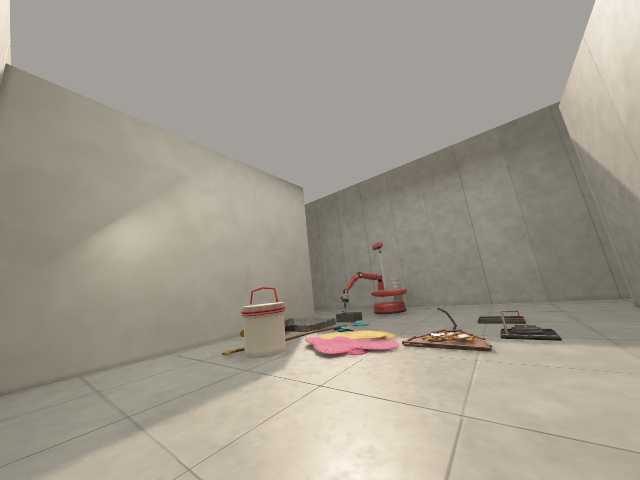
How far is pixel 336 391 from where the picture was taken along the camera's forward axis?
40.66 inches

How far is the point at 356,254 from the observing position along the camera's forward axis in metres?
4.770

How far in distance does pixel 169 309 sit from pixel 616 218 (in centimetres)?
423.6

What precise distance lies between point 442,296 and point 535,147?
2.489m

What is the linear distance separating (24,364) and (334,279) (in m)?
4.190

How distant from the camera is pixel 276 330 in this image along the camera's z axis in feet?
5.944

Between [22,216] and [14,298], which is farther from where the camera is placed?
[22,216]

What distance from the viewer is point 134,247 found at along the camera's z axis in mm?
2159

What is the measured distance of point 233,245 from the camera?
9.785ft

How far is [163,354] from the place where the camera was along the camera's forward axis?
7.087ft

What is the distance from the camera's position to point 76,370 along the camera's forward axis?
172.3 cm

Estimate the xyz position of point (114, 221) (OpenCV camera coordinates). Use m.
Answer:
(-1.867, -0.168, 2.083)

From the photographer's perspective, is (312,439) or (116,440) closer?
(312,439)

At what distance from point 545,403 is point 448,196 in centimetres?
357.3

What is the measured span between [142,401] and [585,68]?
3894mm

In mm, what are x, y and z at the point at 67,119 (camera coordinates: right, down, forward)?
(-2180, -1040, 1980)

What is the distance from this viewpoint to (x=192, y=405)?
104.4 cm

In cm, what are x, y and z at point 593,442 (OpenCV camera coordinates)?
(70.2, 52.0, 58.9)

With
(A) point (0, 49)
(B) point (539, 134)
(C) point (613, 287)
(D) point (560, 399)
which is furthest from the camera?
(B) point (539, 134)

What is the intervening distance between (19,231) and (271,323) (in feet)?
6.324

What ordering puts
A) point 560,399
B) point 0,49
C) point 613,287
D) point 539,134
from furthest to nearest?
point 539,134, point 613,287, point 0,49, point 560,399

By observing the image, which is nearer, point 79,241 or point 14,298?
point 14,298

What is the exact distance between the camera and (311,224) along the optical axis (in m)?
5.626
